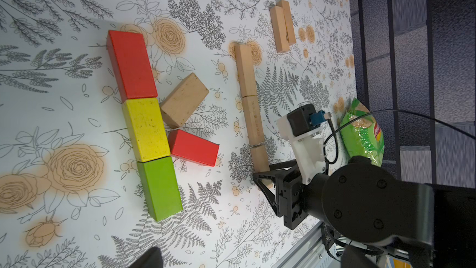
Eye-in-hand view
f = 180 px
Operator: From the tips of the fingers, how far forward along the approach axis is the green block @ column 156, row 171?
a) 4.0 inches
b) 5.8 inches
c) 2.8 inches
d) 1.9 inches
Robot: a) 4.0 inches
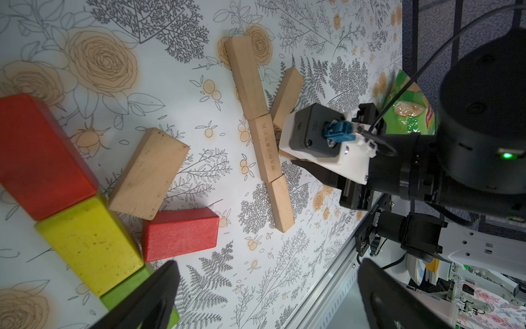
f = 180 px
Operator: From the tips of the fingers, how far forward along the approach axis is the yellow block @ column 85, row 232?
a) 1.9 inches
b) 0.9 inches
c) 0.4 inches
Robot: b) 0.9 inches
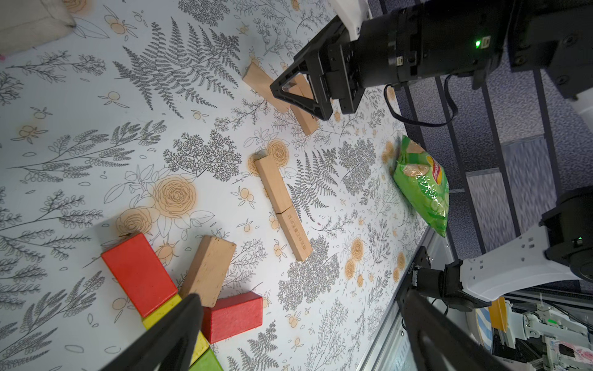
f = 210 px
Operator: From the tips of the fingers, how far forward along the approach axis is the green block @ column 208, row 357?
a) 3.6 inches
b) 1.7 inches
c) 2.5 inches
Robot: b) 1.7 inches
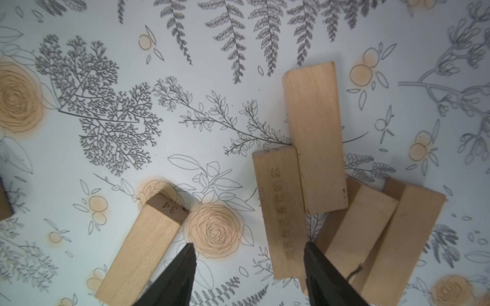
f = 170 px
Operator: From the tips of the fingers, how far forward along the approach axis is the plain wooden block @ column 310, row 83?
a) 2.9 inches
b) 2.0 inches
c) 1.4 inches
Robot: c) 1.4 inches
